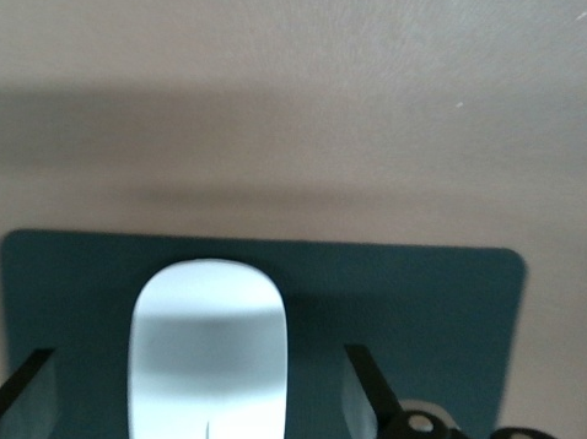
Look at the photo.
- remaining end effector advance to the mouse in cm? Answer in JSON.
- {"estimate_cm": 1.3}
